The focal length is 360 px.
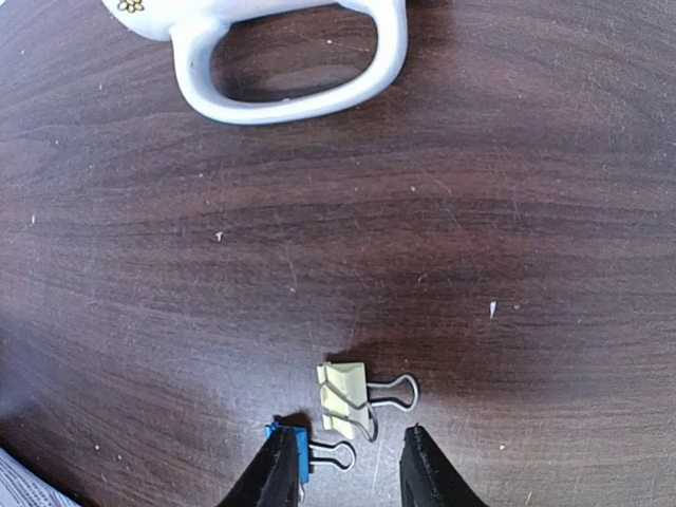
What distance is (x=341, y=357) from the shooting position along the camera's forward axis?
126 millimetres

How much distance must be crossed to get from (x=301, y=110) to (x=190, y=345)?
0.105 meters

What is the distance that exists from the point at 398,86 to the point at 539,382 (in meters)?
0.119

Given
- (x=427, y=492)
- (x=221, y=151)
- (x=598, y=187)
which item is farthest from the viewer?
(x=221, y=151)

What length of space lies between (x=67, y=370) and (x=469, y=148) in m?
0.242

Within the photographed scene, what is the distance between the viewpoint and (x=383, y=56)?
0.327ft

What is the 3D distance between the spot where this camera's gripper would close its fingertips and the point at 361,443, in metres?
0.037

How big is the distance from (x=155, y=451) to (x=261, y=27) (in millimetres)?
211

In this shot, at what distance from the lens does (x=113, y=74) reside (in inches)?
6.23

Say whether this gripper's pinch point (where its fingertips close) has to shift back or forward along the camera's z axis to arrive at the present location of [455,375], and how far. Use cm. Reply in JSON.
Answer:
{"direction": "forward", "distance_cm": 2.4}

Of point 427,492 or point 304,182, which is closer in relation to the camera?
point 427,492

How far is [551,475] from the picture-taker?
10.6cm

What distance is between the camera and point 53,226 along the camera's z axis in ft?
0.549

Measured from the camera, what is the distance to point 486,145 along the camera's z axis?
115mm

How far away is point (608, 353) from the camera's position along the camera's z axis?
4.05 inches

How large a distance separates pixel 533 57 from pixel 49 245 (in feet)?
0.883

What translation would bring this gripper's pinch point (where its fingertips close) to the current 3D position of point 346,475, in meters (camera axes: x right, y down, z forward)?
(0.000, 0.036, 0.032)

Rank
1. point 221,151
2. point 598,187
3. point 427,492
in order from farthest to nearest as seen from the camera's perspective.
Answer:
1. point 221,151
2. point 598,187
3. point 427,492

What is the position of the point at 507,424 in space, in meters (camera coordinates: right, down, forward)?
(0.060, 0.063, 0.111)

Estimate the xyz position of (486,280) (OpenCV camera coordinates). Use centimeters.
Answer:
(4.8, 1.0, 11.5)

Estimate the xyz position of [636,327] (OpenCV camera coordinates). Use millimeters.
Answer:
(109, 29, 100)

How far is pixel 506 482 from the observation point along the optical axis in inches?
4.33

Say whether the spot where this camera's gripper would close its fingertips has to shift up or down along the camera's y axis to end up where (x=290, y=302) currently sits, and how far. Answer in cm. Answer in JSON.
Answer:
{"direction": "up", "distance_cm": 3.6}

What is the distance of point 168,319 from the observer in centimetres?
14.4

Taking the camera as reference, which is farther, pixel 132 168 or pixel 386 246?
pixel 132 168

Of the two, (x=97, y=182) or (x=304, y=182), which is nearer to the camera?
(x=304, y=182)

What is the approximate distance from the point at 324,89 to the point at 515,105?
0.072m
